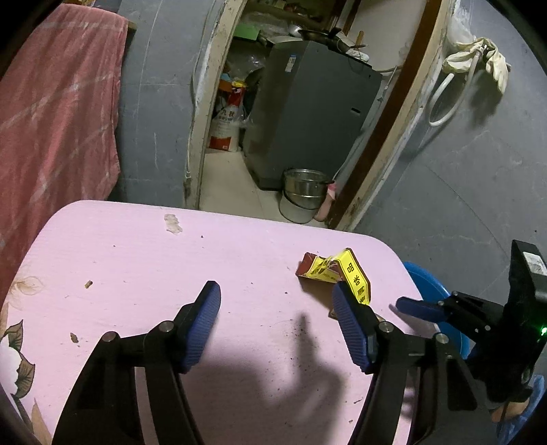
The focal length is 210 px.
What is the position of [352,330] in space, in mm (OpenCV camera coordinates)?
(34, 43, 79)

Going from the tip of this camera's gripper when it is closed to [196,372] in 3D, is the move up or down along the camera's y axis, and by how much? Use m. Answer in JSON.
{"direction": "down", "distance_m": 0.053}

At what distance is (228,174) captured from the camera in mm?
1217

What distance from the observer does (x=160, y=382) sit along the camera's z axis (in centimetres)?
4.5

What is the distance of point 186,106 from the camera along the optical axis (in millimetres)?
442

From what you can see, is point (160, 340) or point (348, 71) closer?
point (160, 340)

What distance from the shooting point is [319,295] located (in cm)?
17.7

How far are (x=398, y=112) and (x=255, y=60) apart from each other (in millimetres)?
1205

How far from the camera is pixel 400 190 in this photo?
0.808m

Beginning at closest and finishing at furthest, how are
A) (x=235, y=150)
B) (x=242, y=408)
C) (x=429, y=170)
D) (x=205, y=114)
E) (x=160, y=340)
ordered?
(x=160, y=340), (x=242, y=408), (x=205, y=114), (x=429, y=170), (x=235, y=150)

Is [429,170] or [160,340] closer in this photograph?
[160,340]

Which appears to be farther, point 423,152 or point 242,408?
point 423,152

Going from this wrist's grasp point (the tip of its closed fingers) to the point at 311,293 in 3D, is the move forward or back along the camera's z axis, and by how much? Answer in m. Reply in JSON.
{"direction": "forward", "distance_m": 0.046}

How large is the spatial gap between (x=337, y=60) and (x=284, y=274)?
102.1 centimetres

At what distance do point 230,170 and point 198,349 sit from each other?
50.50 inches

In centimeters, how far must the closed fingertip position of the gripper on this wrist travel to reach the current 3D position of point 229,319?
4.3

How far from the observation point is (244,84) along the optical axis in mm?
1241

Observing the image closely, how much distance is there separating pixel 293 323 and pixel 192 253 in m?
0.101

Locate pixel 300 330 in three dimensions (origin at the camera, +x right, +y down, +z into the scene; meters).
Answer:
(0.020, 0.076, 0.147)

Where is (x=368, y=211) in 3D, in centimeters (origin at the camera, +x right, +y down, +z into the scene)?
(45.2, -9.2, 93.0)

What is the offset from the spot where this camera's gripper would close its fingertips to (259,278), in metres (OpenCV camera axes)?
(-0.012, 0.005, 0.042)

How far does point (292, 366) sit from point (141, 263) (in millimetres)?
139

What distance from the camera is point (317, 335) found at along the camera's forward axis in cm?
14.7

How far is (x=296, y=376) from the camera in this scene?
4.65 inches

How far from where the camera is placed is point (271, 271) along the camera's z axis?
181mm

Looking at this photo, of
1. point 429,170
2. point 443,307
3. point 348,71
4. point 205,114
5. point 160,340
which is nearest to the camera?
point 160,340

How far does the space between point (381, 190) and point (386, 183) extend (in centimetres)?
4.1
